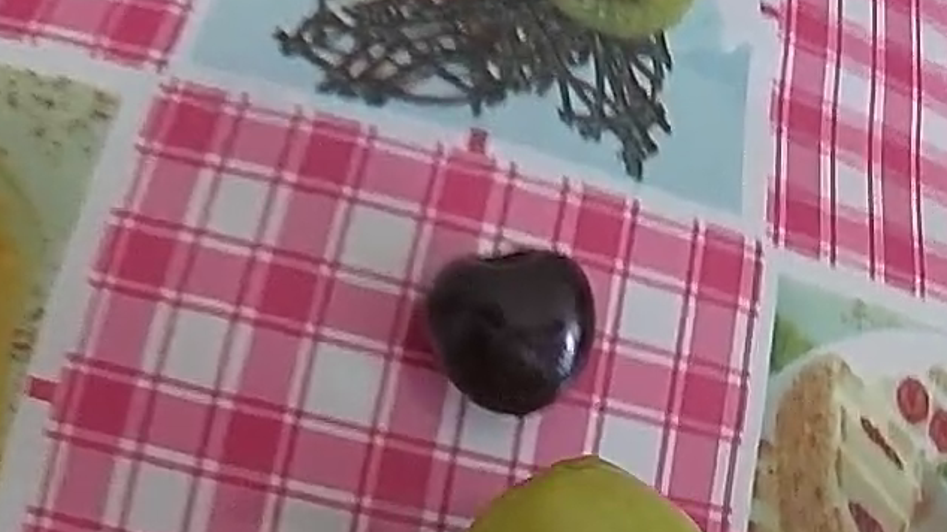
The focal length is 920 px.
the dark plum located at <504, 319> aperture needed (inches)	1
